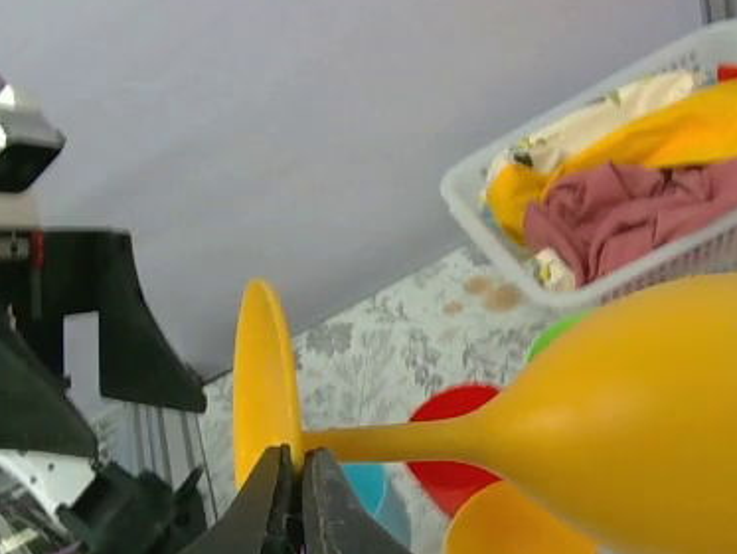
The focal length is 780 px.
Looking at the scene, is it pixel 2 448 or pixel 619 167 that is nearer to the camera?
pixel 2 448

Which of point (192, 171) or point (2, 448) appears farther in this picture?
point (192, 171)

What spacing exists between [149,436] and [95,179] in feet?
0.957

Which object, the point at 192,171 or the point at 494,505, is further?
the point at 192,171

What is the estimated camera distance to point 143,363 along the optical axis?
0.439m

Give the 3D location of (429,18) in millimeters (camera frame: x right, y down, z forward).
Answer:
(60, -259, 824)

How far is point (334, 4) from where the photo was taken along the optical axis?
0.787 meters

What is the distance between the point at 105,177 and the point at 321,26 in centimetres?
26.6

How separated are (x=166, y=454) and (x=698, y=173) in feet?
1.936

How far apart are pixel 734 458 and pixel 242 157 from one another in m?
0.719

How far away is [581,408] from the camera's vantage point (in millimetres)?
177

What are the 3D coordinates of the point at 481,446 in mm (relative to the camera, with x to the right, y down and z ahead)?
(27, 40, 184)

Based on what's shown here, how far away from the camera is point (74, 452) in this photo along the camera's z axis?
0.337m

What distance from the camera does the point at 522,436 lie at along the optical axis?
18.1cm

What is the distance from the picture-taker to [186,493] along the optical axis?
76.6cm

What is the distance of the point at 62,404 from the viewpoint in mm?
337

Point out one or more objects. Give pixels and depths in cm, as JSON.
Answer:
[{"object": "bowl", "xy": [732, 424], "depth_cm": 16.9}]

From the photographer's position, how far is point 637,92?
82.8 cm
